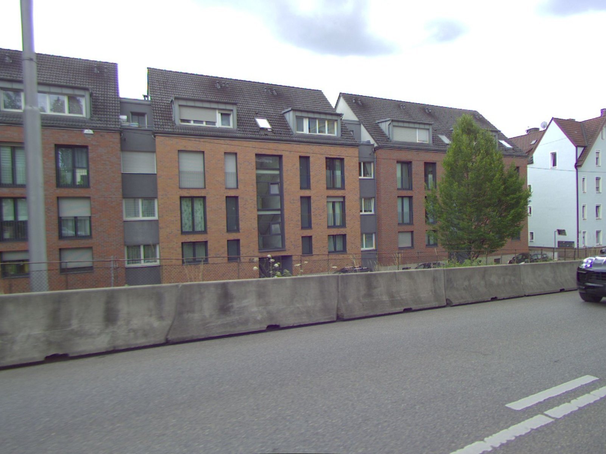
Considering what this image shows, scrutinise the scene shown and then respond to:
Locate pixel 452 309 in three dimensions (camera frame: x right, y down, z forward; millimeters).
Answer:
(3109, 1655, 7777)

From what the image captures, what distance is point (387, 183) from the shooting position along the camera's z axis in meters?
29.8

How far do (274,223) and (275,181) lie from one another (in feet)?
10.1

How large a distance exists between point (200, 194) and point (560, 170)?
3917 centimetres

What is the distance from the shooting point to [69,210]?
68.2 feet

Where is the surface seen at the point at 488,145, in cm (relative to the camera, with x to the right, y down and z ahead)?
(807, -343, 1634)

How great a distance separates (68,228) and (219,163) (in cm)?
931

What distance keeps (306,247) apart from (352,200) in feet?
16.6

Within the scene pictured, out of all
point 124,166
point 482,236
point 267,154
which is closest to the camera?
point 482,236

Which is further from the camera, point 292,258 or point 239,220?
point 292,258

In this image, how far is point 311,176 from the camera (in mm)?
26915

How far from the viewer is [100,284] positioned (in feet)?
69.8

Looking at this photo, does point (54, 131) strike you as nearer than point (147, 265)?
Yes

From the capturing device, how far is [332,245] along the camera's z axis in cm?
2817

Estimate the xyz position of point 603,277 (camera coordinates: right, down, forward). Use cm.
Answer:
(681, 109, 851)

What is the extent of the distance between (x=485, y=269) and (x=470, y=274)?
0.63m

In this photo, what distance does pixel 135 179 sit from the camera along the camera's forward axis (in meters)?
22.6

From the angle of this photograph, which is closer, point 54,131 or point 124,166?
point 54,131

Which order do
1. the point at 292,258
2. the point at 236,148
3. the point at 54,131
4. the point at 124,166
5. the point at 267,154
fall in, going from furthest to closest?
the point at 267,154 > the point at 292,258 > the point at 236,148 > the point at 124,166 > the point at 54,131

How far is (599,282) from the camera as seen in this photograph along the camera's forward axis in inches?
341

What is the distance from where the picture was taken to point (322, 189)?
27.4 meters

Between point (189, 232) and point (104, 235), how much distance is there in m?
4.71

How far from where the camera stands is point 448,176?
16489mm
